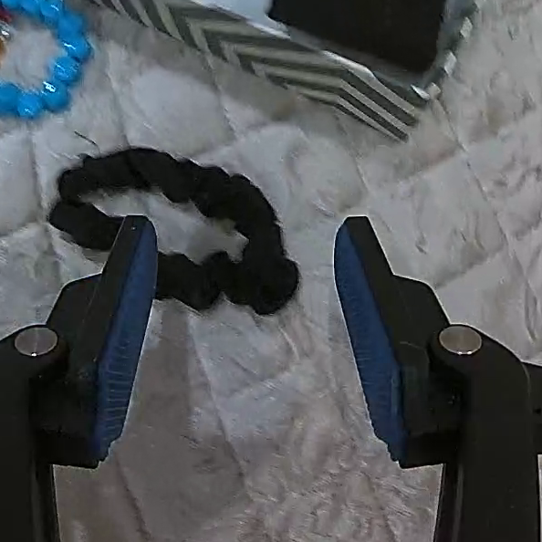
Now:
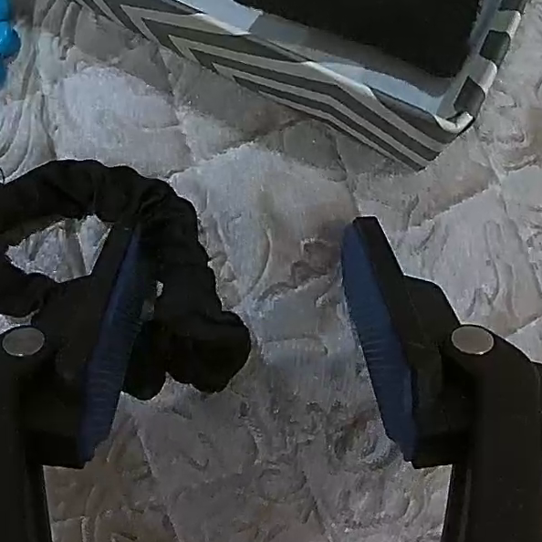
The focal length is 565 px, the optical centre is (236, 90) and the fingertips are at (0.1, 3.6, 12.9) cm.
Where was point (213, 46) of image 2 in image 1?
[255, 47]
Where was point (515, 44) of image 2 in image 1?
[471, 45]
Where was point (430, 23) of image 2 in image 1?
[408, 37]
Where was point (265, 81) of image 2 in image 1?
[292, 73]
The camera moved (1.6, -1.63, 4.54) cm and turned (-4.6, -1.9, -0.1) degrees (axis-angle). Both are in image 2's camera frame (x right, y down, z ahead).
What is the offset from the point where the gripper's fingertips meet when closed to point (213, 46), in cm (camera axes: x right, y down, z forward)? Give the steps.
Same point in image 1: (255, 47)
Lens distortion: small
With the camera's turn undone = (255, 47) rotated by (4.6, 1.9, 0.1) degrees = (274, 1)
Parallax in x = 274 - 213 = 61 px
Pixels from centre = 274 - 236 = 38 px
Depth = (focal length * move right - pixels from centre * move ahead) / parallax = (565 * 1.6 - 38 * 4.54) / 61 = (904 - 172.52) / 61 = 731.48 / 61 = 12.0 cm
Right of the camera = (x - centre x) * depth / focal length = (213 - 236) * 12.0 / 565 = -0.5 cm
Down from the camera = (y - centre y) * depth / focal length = (46 - 90) * 12.0 / 565 = -0.9 cm
From the fingertips = (right, down, depth) - fingertips = (-0.5, -0.9, 12.0) - (0.1, 3.6, 12.9) = (-0.6, -4.5, -0.9) cm
Is that point where the fingertips would close? no
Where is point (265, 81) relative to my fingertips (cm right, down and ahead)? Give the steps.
Same point in image 1: (292, 73)
Lens distortion: small
With the camera's turn undone = (292, 73) rotated by (4.6, 1.9, 0.1) degrees = (311, 27)
Parallax in y = 27 - 81 = -54 px
Pixels from centre = 27 - 90 = -63 px
Depth = (focal length * move down - pixels from centre * move ahead) / parallax = (565 * (-1.63) - (-63) * 4.54) / (-54) = (-920.95 - (-286.02)) / (-54) = -634.93 / (-54) = 11.8 cm
Right of the camera = (x - centre x) * depth / focal length = (265 - 236) * 11.8 / 565 = 0.6 cm
Down from the camera = (y - centre y) * depth / focal length = (81 - 90) * 11.8 / 565 = -0.2 cm
From the fingertips = (right, down, depth) - fingertips = (0.6, -0.2, 11.8) - (0.1, 3.6, 12.9) = (0.5, -3.8, -1.1) cm
Is that point where the fingertips would close? no
